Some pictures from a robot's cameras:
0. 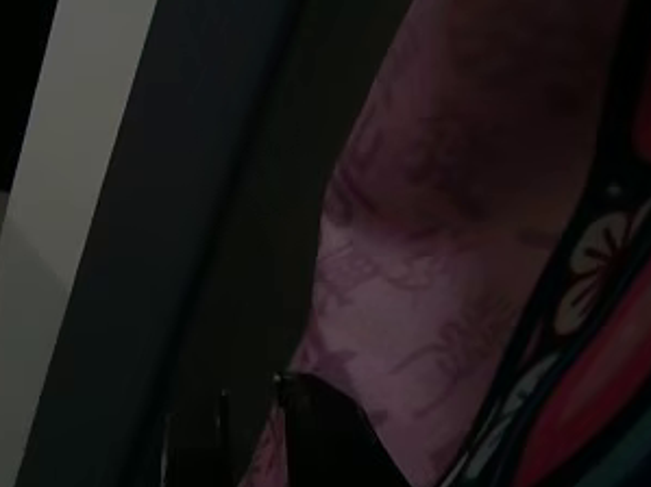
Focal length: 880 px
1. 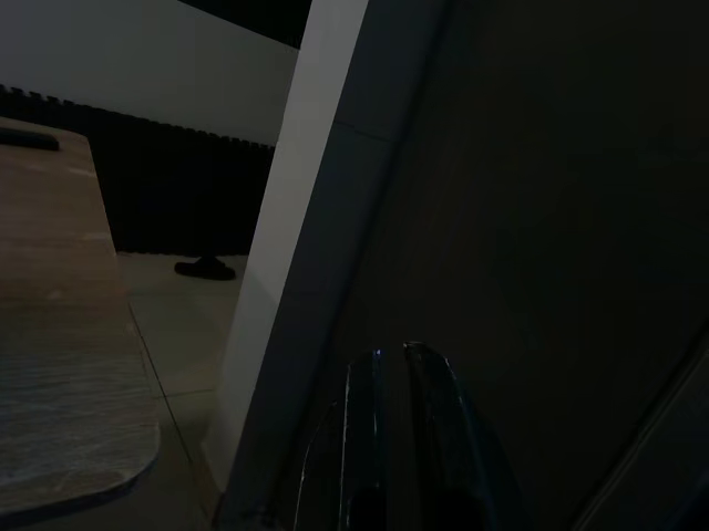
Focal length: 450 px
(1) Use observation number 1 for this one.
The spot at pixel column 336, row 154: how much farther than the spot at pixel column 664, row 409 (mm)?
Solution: roughly 257 mm
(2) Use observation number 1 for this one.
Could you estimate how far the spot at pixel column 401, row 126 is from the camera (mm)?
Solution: roughly 645 mm
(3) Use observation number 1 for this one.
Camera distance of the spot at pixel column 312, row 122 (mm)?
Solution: roughly 631 mm
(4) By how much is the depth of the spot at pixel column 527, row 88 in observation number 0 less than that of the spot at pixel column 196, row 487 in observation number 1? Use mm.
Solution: 673 mm
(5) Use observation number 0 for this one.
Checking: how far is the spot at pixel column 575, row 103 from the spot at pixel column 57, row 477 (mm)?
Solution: roughly 694 mm
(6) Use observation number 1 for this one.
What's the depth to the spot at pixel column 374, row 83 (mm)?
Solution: roughly 593 mm
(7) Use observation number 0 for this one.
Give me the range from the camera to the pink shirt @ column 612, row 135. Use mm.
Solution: roughly 197 mm
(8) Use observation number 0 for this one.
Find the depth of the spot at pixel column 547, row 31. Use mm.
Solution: roughly 198 mm
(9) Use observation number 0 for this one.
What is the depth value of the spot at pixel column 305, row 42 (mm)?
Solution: roughly 671 mm
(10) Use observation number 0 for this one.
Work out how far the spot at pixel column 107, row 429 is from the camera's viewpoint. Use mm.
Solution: roughly 784 mm
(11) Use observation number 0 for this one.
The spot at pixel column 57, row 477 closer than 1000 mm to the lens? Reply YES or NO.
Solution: YES
